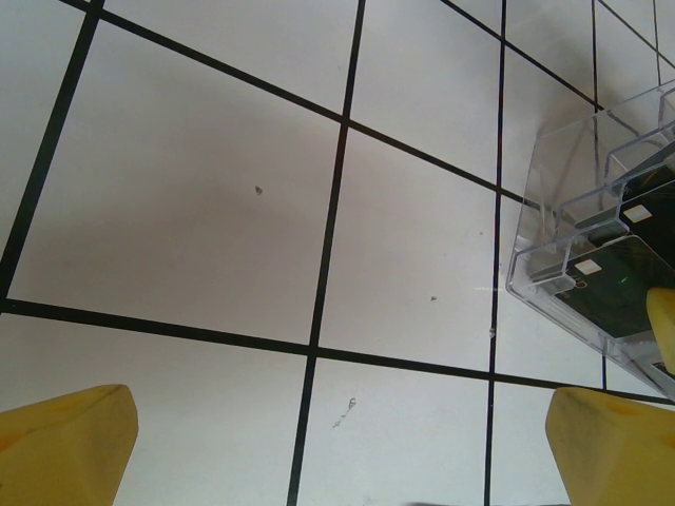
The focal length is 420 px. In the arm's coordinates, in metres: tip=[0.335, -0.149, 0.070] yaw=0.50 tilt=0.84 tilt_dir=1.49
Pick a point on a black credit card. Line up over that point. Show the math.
Black credit card: pixel (615, 274)
Going straight down, the gripper lands at: (249, 384)
Gap right in the image ≈ 0.174 m
Gap up in the image ≈ 0.047 m
Image right, in the arm's axes = (cos(yaw), sin(yaw)) = (cos(0.50), sin(0.50)) = (0.878, 0.479)
Image up, in the arm's axes = (-sin(yaw), cos(yaw)) = (-0.479, 0.878)
Move = gap right * image right + gap up * image up = 0.174 * (0.878, 0.479) + 0.047 * (-0.479, 0.878) = (0.130, 0.125) m
Goal = tip + move = (0.335, -0.149) + (0.130, 0.125) = (0.465, -0.024) m
Distance to move = sqrt(0.130^2 + 0.125^2) = 0.180 m
Lined up before the move (within 0.02 m)? 0.180 >= 0.02, so no
